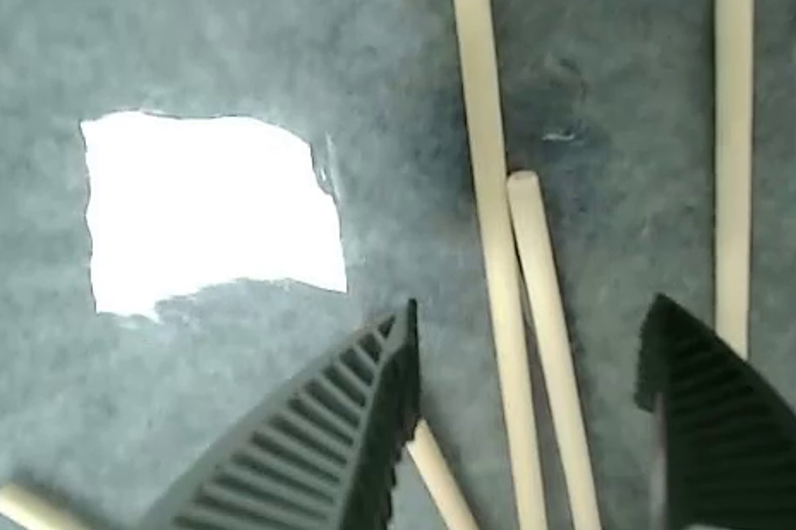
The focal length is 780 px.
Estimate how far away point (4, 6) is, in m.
0.119
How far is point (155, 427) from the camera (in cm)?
15.9
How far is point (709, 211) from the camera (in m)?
0.135
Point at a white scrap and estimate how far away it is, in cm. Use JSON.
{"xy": [208, 210], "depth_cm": 13.5}
